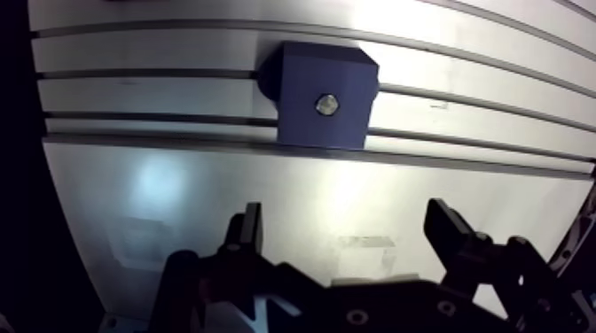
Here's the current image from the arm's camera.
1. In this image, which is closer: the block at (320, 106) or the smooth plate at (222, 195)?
block
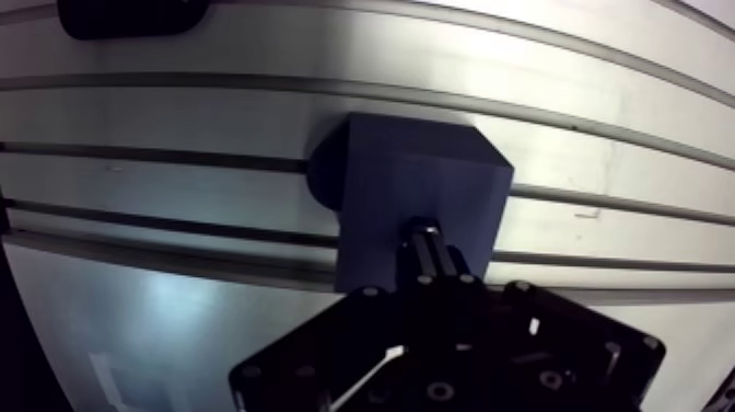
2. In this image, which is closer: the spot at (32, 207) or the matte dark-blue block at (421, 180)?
matte dark-blue block at (421, 180)
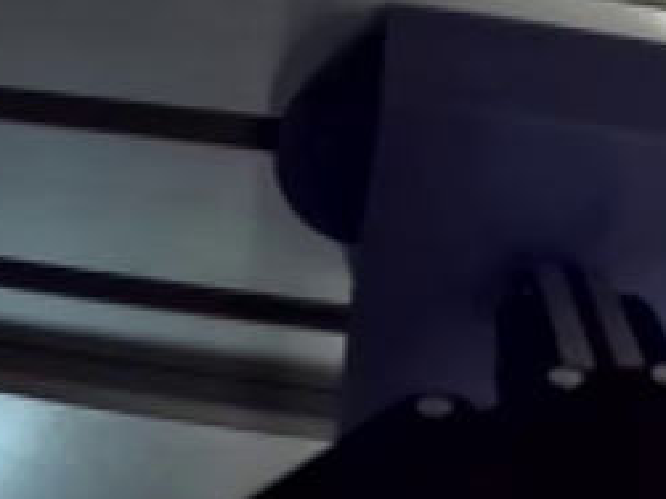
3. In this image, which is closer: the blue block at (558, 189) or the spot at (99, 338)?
blue block at (558, 189)
